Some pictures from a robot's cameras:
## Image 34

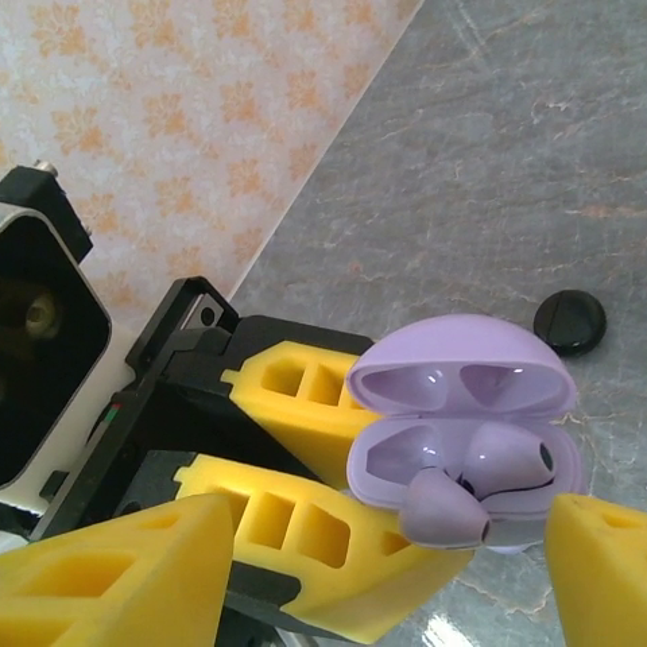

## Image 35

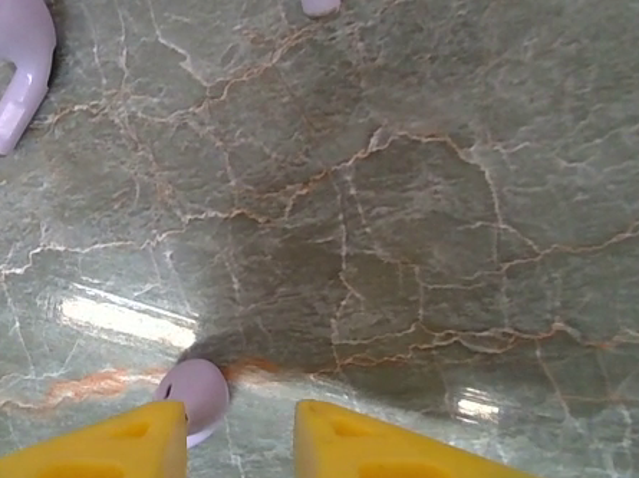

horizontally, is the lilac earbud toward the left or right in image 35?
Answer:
left
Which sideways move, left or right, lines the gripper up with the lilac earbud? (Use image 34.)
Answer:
right
